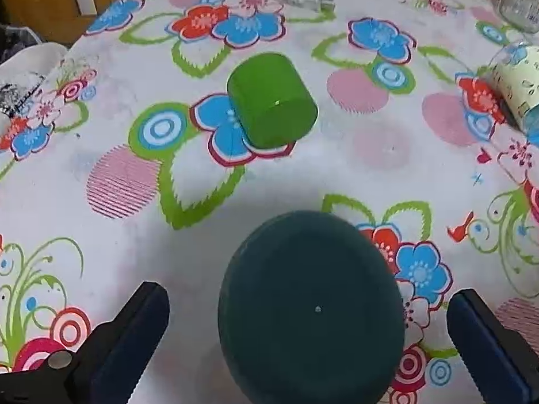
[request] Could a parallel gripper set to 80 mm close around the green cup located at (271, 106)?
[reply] yes
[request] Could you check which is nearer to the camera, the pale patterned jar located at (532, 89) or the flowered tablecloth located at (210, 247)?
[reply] the flowered tablecloth
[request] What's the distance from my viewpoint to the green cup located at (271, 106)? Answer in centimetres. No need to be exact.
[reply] ~21 cm
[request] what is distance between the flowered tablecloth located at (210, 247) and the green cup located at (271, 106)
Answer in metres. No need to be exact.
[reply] ~0.09 m
